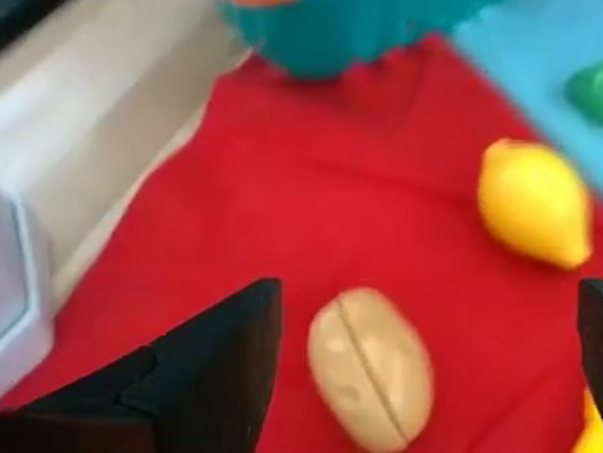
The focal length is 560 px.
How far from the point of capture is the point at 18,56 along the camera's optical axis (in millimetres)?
363

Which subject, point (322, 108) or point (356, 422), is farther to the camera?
point (322, 108)

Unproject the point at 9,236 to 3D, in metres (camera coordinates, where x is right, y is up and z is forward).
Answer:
(-0.110, -0.003, 0.226)

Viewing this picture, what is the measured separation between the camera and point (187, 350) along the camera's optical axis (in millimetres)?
77

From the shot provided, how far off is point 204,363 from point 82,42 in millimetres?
346

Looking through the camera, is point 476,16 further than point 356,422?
Yes

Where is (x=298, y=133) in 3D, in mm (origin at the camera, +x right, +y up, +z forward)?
(-1, 48, 291)

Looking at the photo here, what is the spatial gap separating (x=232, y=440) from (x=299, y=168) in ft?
0.669

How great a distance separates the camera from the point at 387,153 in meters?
0.280

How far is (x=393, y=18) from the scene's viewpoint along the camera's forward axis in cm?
29.6

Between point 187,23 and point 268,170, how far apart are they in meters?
0.150

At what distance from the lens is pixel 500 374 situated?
20.7cm

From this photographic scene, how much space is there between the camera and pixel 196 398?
70 millimetres

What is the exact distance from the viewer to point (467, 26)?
0.335m

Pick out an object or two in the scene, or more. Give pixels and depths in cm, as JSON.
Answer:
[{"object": "lemon", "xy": [533, 203], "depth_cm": 22.2}, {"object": "tan potato", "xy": [372, 369], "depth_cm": 18.0}]

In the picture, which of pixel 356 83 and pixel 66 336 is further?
pixel 356 83

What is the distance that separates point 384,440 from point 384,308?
0.043 meters

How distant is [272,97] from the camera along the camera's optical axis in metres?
0.306
